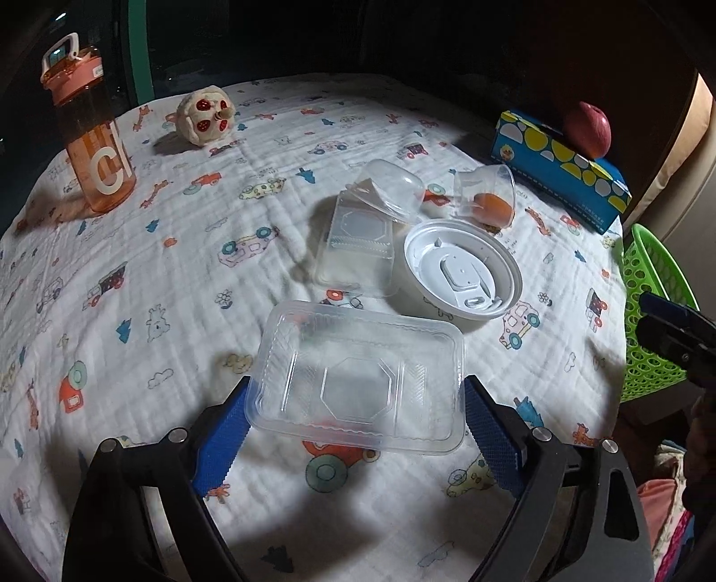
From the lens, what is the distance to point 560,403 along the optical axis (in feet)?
0.481

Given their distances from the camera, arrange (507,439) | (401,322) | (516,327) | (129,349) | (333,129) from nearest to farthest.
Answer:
(507,439), (401,322), (129,349), (516,327), (333,129)

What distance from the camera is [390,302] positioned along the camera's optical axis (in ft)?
0.600

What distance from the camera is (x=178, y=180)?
244mm

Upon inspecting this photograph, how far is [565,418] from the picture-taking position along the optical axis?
0.140 metres

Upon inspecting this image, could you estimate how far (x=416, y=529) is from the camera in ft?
0.349

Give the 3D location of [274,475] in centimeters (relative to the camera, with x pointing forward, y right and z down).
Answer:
(11.8, -4.3, 8.8)

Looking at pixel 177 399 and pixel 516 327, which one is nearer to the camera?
pixel 177 399

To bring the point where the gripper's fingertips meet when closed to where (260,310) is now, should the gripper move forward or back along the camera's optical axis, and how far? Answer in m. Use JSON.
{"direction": "forward", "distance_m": 0.039}

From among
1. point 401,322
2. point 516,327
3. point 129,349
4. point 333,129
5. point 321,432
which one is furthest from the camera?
point 333,129

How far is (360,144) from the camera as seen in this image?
311mm

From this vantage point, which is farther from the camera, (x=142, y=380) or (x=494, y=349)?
(x=494, y=349)

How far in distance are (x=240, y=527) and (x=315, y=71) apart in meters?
0.816

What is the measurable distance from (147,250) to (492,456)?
0.275 meters

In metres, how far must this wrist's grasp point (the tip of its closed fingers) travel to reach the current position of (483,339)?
0.098

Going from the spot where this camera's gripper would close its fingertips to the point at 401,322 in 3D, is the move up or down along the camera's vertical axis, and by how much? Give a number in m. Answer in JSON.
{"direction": "up", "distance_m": 0.027}

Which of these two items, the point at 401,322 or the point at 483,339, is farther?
the point at 483,339

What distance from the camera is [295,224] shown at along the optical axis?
21.5 cm

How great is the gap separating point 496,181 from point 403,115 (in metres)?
0.307

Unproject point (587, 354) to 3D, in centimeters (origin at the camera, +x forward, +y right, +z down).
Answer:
(16.9, 19.4, 4.2)

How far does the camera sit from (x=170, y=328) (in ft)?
0.506

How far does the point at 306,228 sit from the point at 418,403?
16.1 centimetres

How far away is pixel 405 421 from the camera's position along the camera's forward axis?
107 mm

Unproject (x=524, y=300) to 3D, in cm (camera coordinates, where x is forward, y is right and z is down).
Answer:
(19.7, 13.8, -0.3)

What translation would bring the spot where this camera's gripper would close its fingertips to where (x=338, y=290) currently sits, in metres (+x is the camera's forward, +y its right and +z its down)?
(0.054, -0.012, -0.044)

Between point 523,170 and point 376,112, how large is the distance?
0.263 metres

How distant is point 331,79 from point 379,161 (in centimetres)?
51.0
